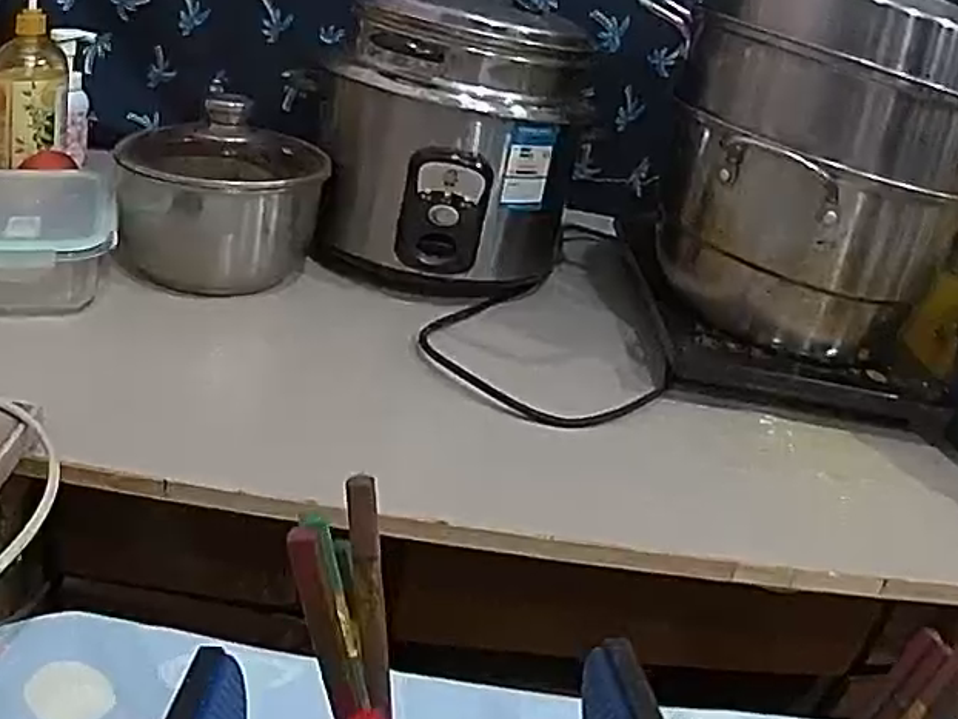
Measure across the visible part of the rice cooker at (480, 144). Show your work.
Actual span ≈ 22.4 cm
Edge pixels: (326, 115), (575, 162)
Span in the image = √((575 − 326)² + (162 − 115)²) = 253 px
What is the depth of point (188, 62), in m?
1.048
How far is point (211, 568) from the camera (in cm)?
72.0
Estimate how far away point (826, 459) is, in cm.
70.8
